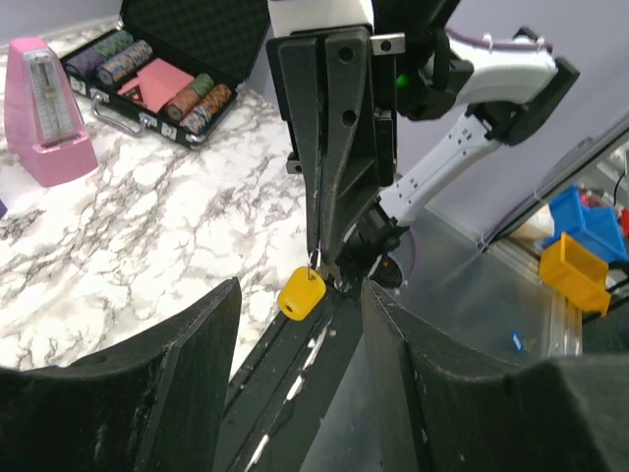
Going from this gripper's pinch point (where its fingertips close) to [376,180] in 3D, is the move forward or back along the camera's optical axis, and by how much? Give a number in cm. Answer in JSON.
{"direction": "forward", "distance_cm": 11.2}

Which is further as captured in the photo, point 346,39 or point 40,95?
point 40,95

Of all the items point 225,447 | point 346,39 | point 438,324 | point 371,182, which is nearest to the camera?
point 346,39

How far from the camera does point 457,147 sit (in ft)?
1.842

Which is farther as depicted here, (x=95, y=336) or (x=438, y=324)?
(x=438, y=324)

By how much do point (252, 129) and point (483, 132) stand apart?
51.0 centimetres

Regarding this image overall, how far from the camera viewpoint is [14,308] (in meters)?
0.489

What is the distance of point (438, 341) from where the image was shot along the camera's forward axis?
0.089m

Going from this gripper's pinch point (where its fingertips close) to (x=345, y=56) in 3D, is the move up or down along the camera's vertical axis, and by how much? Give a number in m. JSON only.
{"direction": "up", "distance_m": 0.118}

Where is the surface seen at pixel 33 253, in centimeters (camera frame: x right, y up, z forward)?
(-39.8, -1.8, 53.5)

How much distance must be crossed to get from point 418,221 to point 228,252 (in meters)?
0.462

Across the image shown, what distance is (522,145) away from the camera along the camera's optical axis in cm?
78.2

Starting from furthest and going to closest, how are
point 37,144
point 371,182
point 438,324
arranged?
point 438,324
point 37,144
point 371,182

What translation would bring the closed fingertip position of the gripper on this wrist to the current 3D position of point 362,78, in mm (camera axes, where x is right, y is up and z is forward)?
(31, 106, 58)

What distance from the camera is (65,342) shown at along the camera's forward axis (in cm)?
48.9

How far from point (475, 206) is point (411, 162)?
0.599 feet

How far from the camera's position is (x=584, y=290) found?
91.7cm

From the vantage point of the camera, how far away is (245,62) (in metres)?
0.853

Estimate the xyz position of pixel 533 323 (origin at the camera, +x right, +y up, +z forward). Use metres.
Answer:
(0.484, -0.184, 0.856)

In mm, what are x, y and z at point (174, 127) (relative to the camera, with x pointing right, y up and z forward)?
(-268, 213, 721)

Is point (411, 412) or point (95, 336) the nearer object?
point (411, 412)

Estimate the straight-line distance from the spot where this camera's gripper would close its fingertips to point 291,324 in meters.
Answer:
0.494

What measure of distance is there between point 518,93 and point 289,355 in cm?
47.4

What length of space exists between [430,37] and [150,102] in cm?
62.6

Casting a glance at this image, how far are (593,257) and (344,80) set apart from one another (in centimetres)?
103.0

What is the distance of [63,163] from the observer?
1.939 feet

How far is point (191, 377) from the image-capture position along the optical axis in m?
0.087
